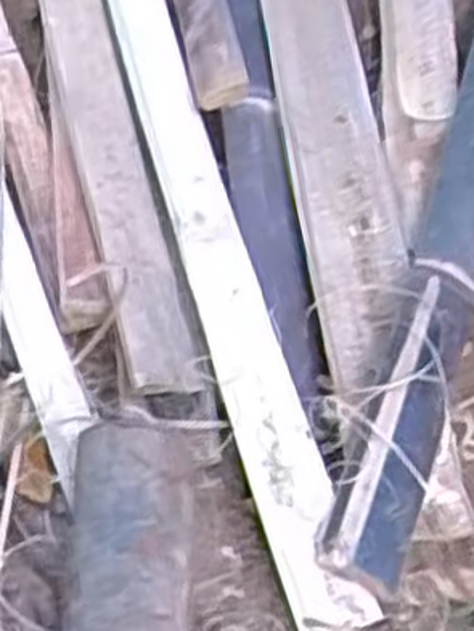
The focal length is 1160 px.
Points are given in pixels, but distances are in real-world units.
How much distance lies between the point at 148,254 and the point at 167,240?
16 millimetres

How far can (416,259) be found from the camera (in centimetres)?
68.2

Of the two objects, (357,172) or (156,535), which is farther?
(357,172)

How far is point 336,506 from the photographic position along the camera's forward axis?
0.595 metres

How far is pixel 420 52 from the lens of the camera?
80.4 cm

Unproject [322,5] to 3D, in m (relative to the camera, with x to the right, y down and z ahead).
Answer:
(0.061, -0.220, 0.815)

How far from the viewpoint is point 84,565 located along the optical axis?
0.535 meters

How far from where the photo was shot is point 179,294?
662 mm

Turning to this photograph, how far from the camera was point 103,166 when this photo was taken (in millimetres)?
690

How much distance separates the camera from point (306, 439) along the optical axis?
621 millimetres

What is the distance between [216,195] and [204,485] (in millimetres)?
180

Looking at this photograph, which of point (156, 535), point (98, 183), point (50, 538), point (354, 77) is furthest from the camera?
point (354, 77)

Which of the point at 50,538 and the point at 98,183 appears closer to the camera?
the point at 50,538

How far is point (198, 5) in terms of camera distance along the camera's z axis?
29.99 inches

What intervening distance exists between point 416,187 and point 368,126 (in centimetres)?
5.6

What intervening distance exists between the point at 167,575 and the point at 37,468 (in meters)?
0.110

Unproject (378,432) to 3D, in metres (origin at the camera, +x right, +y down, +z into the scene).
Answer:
(0.073, 0.060, 0.616)

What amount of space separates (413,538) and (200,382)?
13.5 centimetres

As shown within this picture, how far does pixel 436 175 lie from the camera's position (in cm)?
72.3

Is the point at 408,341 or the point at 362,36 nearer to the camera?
the point at 408,341

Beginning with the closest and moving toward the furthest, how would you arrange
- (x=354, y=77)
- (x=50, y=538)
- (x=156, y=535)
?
1. (x=156, y=535)
2. (x=50, y=538)
3. (x=354, y=77)

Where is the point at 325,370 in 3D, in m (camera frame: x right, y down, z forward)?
(0.049, 0.030, 0.654)

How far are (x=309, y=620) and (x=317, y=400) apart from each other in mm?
122
